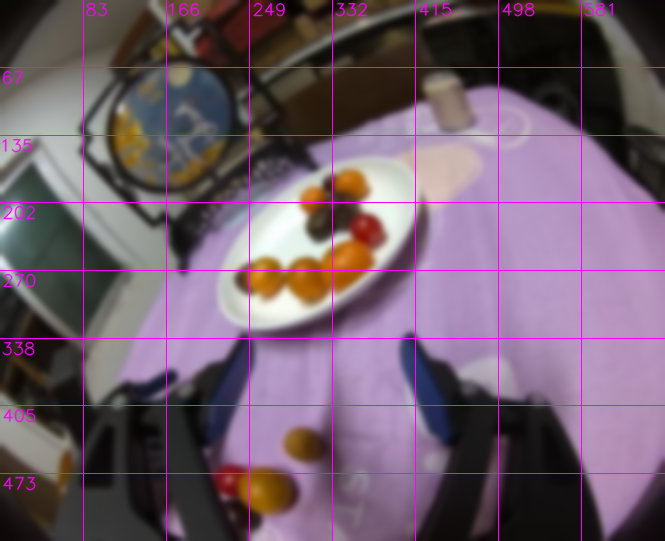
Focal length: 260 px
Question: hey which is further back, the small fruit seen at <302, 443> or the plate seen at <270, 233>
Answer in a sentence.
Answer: In this photo, of the small fruit seen at <302, 443> and the plate seen at <270, 233>, the more distant one is the plate.

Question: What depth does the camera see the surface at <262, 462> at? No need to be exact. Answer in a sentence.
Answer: The camera's distance to the surface at <262, 462> comes out to 15 centimeters.

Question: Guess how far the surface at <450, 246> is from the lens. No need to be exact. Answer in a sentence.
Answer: The z-distance from the camera to the surface at <450, 246> is 20 centimeters.

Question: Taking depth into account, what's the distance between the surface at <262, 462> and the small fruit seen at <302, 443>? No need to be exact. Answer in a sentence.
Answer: A straight line from the surface at <262, 462> to the small fruit seen at <302, 443> would be 6 centimeters long.

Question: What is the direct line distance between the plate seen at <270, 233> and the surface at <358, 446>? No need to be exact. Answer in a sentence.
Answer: Taking depth into account, the plate seen at <270, 233> and the surface at <358, 446> are 30 centimeters apart.

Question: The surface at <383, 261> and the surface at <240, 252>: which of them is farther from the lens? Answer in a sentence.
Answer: Depth comparison of the surface at <383, 261> and the surface at <240, 252>: the farther is the surface at <240, 252>.

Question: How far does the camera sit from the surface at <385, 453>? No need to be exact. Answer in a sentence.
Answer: By my estimate, the surface at <385, 453> is 12 centimeters from the camera.

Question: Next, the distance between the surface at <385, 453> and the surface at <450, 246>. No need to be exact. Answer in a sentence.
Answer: The distance of the surface at <385, 453> from the surface at <450, 246> is about 16 centimeters.

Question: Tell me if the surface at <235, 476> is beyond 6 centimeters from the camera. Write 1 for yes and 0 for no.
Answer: 1

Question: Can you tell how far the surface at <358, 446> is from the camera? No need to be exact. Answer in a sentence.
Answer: From the lens, the surface at <358, 446> is about 13 centimeters away.

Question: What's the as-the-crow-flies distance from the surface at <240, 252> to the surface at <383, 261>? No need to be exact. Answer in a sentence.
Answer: In the real scene, the surface at <240, 252> and the surface at <383, 261> are separated by 23 centimeters, point to point.

